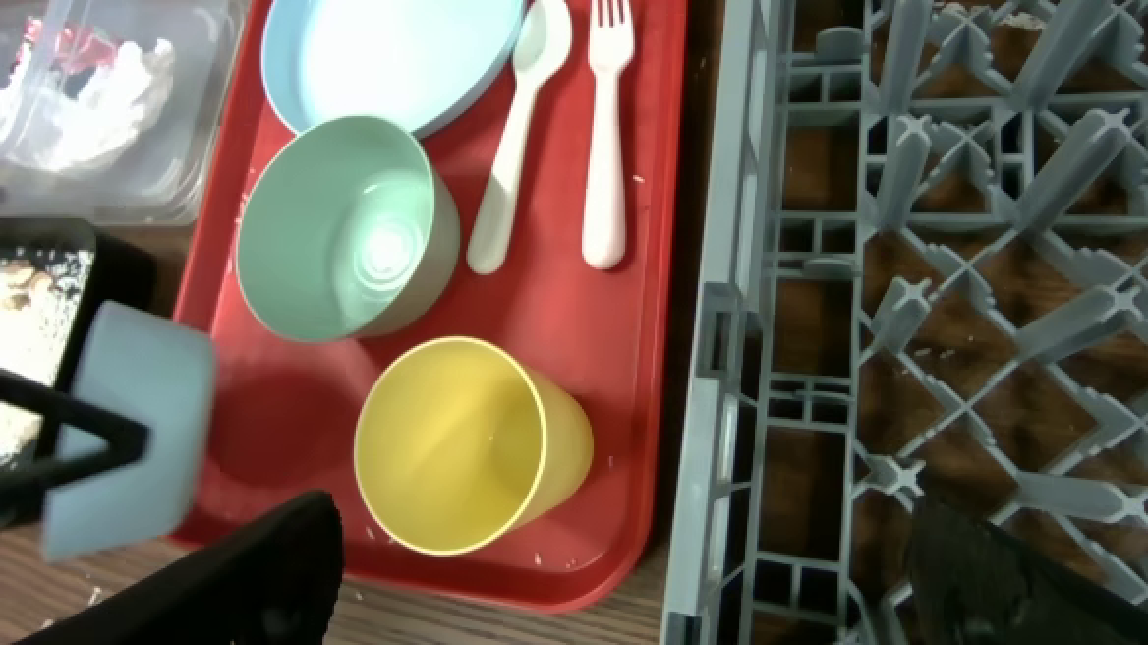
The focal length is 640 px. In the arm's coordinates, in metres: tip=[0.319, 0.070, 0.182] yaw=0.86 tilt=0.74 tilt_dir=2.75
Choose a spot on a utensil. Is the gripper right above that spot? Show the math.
Utensil: at (543, 44)
Going straight down, the gripper lands at: (709, 496)
Offset right in the picture ≈ -0.098 m
Offset up in the picture ≈ 0.229 m
Picture right, in the arm's axes = (cos(yaw), sin(yaw)) = (cos(0.86), sin(0.86)) = (0.652, 0.758)
Picture up, in the arm's axes = (-sin(yaw), cos(yaw)) = (-0.758, 0.652)
Move = offset right × picture right + offset up × picture up = -0.098 × (0.652, 0.758) + 0.229 × (-0.758, 0.652) = (-0.237, 0.075) m
Goal = tip + move = (0.319, 0.070) + (-0.237, 0.075) = (0.082, 0.145) m
Distance to move = √((-0.237)² + 0.075²) = 0.249 m
Lined up (within 0.02 m)? 0.249 ≥ 0.02, so no
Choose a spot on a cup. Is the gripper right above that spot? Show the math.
Cup: at (474, 439)
Going straight down, the gripper lands at: (709, 496)
Offset right in the picture ≈ -0.120 m
Offset up in the picture ≈ 0.018 m
Picture right, in the arm's axes = (cos(yaw), sin(yaw)) = (cos(0.86), sin(0.86)) = (0.652, 0.758)
Picture up, in the arm's axes = (-sin(yaw), cos(yaw)) = (-0.758, 0.652)
Move = offset right × picture right + offset up × picture up = -0.120 × (0.652, 0.758) + 0.018 × (-0.758, 0.652) = (-0.092, -0.079) m
Goal = tip + move = (0.319, 0.070) + (-0.092, -0.079) = (0.227, -0.009) m
Distance to move = √((-0.092)² + (-0.079)²) = 0.121 m
Lined up (within 0.02 m)? 0.121 ≥ 0.02, so no
